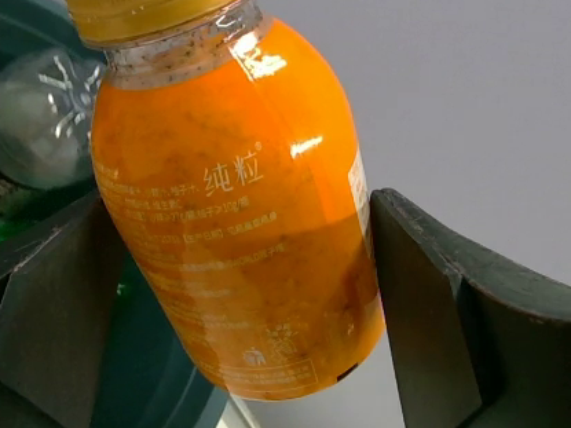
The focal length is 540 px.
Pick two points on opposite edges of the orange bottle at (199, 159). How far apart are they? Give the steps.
Physical size ~ 5.6 cm
Edges: (99, 190), (350, 114)
Apparent size = sqrt((350 - 99)**2 + (190 - 114)**2) = 262 px
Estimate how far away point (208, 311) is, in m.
0.115
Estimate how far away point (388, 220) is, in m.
0.123
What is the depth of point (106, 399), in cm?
23.8
